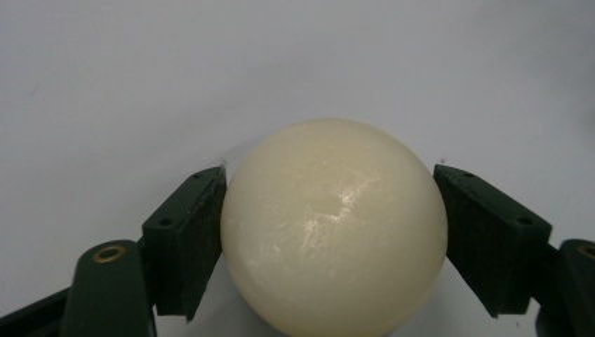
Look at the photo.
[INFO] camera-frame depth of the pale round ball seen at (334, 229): 7.1 centimetres
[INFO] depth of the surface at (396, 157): 8.2 centimetres
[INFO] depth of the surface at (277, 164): 8.1 centimetres
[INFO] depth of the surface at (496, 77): 15.1 centimetres
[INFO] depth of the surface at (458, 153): 13.0 centimetres
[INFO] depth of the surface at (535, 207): 12.0 centimetres
